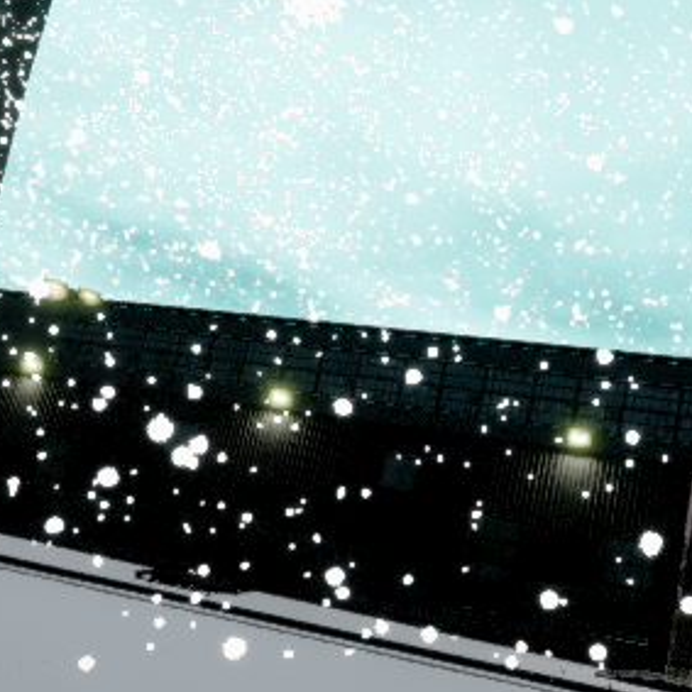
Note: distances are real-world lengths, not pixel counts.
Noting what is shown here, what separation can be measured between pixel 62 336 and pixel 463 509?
15491mm

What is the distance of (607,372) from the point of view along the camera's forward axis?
19537 mm

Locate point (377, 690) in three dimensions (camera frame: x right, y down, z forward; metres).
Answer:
(0.52, 5.39, 11.82)

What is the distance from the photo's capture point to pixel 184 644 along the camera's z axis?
13447 millimetres

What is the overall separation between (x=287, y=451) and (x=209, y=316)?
5362 millimetres

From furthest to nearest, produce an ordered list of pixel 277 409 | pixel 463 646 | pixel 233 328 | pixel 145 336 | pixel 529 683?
pixel 145 336 > pixel 233 328 > pixel 277 409 > pixel 463 646 > pixel 529 683

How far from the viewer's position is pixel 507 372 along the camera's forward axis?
2100 centimetres

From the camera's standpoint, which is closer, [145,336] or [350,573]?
[350,573]

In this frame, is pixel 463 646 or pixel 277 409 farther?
pixel 277 409

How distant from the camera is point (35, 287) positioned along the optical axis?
12.6ft

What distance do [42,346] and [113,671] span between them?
64.8ft

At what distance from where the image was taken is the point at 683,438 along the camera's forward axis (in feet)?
59.8

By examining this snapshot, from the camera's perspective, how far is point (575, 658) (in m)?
17.7

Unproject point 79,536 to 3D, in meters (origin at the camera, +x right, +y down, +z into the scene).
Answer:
(-7.81, 6.00, 25.61)

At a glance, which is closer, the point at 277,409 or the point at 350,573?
the point at 350,573

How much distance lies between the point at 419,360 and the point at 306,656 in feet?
33.3

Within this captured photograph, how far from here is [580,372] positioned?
19.9 m

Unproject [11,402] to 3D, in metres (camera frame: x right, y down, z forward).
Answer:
(-10.58, 2.10, 28.58)

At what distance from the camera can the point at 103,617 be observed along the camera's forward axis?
15001mm

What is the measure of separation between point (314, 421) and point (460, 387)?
14.6 ft

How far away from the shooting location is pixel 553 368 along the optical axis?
20.3 m

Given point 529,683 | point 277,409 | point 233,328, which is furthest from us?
point 233,328

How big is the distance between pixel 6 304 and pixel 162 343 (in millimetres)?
6699
